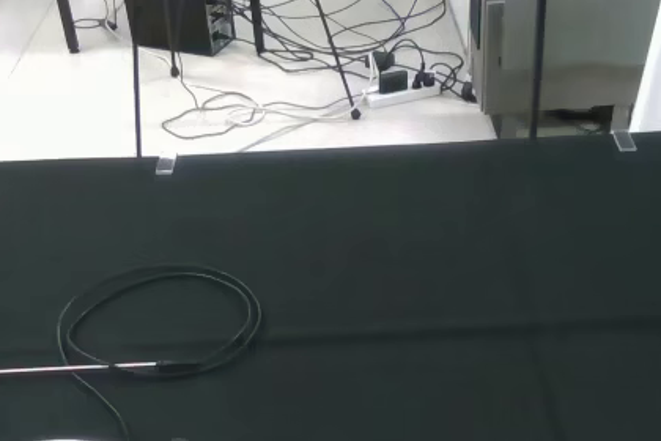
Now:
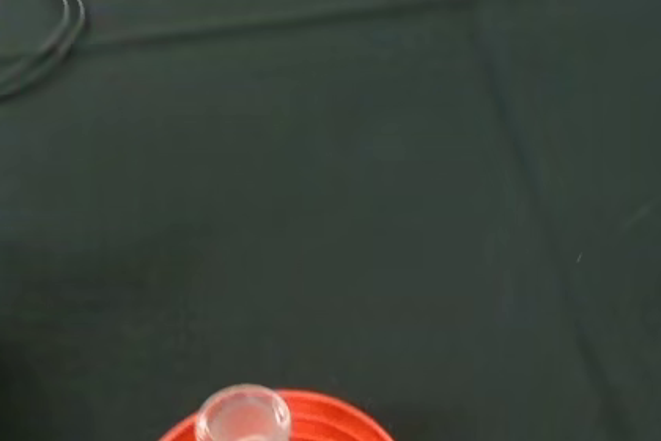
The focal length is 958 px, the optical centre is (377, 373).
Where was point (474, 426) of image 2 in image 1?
out of view
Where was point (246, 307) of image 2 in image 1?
out of view
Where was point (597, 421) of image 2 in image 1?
out of view
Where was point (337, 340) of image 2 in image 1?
out of view
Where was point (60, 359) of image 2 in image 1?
out of view
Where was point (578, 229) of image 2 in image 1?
out of view
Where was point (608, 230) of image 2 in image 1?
out of view
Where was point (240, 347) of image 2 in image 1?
out of view
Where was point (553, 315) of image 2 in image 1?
out of view
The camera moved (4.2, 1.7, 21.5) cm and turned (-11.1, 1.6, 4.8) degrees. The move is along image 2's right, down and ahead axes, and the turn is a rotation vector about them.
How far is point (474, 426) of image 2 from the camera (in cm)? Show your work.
In image 1: out of view, so can't triangulate
Estimated depth: about 37.8 cm
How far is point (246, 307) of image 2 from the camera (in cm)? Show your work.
In image 1: out of view, so can't triangulate
Estimated depth: about 42.5 cm
